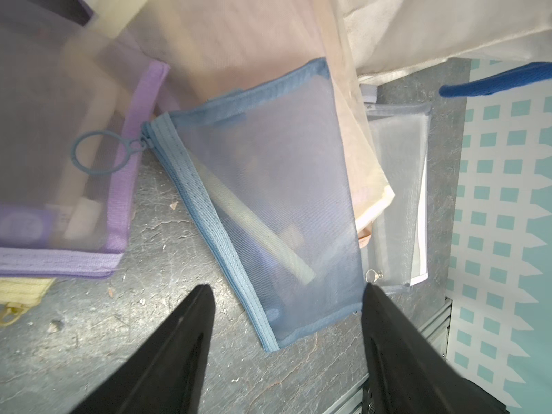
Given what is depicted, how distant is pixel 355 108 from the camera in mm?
191

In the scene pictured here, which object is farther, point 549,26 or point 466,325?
point 466,325

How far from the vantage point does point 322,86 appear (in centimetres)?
15.7

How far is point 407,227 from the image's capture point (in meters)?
0.297

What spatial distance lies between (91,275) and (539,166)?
0.758m

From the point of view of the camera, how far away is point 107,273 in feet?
0.438

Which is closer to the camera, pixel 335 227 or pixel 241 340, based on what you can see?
pixel 335 227

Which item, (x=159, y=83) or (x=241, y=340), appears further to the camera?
(x=241, y=340)

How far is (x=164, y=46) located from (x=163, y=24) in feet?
0.034

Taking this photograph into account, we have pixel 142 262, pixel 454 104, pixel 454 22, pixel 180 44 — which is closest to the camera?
pixel 180 44

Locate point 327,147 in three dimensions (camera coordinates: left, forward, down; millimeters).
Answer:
(-40, 177, -44)

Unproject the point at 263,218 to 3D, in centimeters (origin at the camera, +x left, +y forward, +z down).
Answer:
(1.0, 18.3, 0.8)

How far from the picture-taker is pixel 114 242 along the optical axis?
0.157 metres

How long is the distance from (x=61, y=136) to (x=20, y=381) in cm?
13.4

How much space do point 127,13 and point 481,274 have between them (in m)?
0.781

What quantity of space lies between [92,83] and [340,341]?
0.368 metres

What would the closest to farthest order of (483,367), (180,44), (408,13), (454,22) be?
(180,44) < (454,22) < (408,13) < (483,367)

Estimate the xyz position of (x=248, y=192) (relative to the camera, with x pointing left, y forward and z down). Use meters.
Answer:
(0.020, 0.171, -0.010)

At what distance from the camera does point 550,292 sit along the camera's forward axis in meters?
0.470

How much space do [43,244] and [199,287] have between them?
11.6cm

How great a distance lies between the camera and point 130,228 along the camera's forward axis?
163mm

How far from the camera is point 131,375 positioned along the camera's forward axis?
58 mm

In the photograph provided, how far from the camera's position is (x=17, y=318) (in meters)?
0.137
